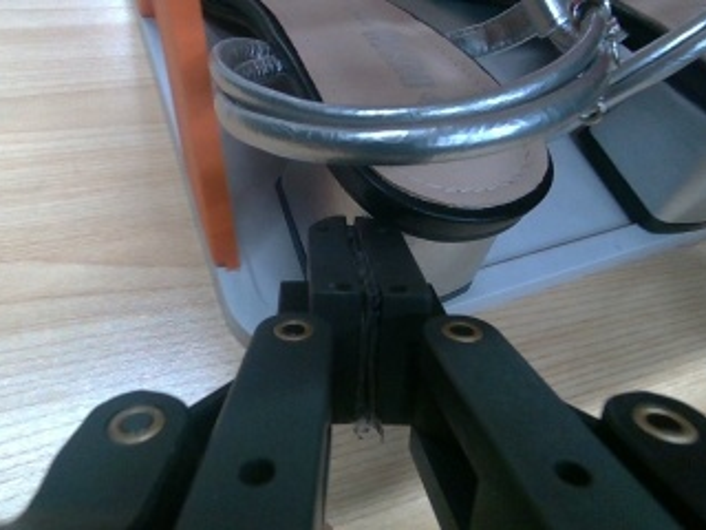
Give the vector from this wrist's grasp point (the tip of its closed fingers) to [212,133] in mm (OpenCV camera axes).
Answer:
(-31, -27, 7)

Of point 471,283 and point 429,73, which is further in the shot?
point 471,283

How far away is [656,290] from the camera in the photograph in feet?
0.603

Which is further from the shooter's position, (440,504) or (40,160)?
(40,160)

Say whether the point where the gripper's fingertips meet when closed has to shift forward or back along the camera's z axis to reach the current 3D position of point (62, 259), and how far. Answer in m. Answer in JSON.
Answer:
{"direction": "forward", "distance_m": 0.027}

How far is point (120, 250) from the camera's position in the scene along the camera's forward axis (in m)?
0.140

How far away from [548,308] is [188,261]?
12.1 cm

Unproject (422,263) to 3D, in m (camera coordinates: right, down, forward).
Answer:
(0.015, 0.000, 0.108)

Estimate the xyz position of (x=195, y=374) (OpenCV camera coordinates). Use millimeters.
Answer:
(-44, 30, 129)

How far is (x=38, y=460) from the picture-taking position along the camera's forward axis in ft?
0.364

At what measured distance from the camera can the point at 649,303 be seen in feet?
0.590

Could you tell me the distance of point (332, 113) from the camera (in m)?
0.082

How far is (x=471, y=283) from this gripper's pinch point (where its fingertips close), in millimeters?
60

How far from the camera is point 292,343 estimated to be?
7.3 cm

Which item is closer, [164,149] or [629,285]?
[164,149]

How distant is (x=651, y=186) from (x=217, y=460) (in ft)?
0.575

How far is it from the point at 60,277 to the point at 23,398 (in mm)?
35

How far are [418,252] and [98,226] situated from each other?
0.101 metres

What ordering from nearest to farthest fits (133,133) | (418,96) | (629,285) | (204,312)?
1. (418,96)
2. (204,312)
3. (133,133)
4. (629,285)

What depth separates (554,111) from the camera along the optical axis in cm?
8.4

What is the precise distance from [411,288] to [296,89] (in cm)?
5.8

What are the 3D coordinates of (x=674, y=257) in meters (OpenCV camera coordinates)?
(0.124, -0.003, 0.194)

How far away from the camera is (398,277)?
8.7cm

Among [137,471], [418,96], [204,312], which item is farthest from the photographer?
[204,312]

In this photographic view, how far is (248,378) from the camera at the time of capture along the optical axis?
6.5cm

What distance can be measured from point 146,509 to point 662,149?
0.180 metres

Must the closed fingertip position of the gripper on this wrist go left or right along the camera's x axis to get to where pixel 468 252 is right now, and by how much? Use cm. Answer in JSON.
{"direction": "right", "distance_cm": 2.8}
